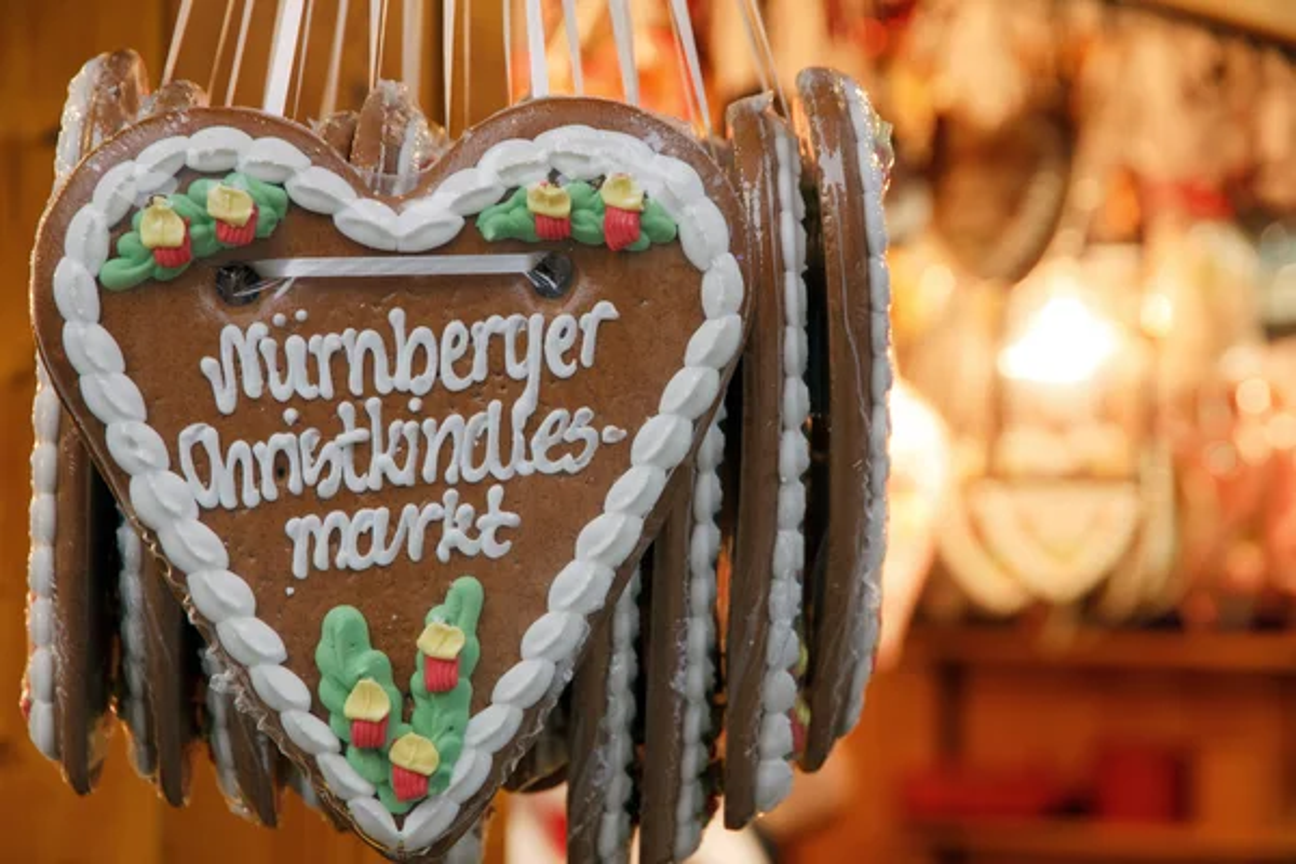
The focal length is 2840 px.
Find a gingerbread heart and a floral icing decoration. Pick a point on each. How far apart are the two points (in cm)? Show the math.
Gingerbread heart: pixel (396, 417), depth ~ 63.1 cm
Floral icing decoration: pixel (385, 705), depth ~ 62.4 cm
Gap in the image plane ~ 6.3 cm
Depth gap = 63.1 - 62.4 = 0.7 cm
Total distance = sqrt(gap in the image plane**2 + depth gap**2) = sqrt(6.3**2 + 0.7**2) = 6.3 cm
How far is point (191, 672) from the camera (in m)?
0.680
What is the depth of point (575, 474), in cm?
63.8
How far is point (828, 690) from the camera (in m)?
0.690
